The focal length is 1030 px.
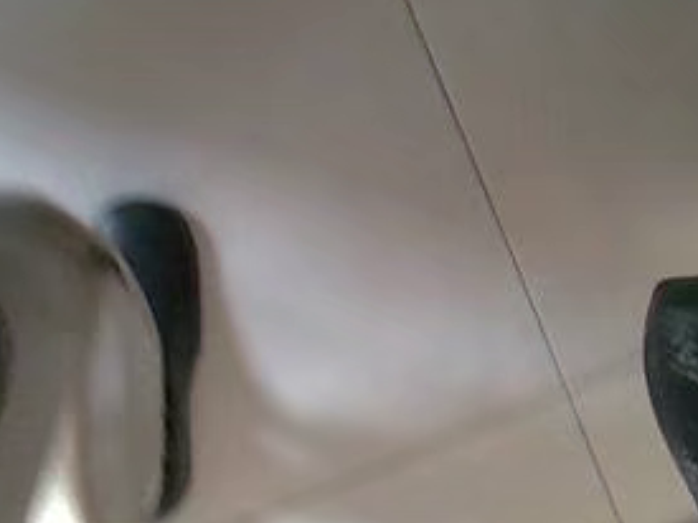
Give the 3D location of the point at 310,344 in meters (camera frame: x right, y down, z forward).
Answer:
(-0.025, 0.051, 0.637)

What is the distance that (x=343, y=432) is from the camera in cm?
64.5

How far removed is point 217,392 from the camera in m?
0.635

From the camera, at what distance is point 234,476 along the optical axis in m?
0.645

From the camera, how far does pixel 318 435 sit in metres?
0.644

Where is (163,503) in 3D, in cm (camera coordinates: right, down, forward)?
(-11.9, 15.4, 65.0)

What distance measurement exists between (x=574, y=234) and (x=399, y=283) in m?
0.110

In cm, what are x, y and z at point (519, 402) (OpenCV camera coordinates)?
(10.4, 8.7, 64.8)

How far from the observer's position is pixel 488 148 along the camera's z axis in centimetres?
62.6

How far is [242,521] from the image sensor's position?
650 millimetres

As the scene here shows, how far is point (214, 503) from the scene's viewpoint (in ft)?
2.125

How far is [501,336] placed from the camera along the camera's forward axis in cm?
64.2

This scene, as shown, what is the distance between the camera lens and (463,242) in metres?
0.633
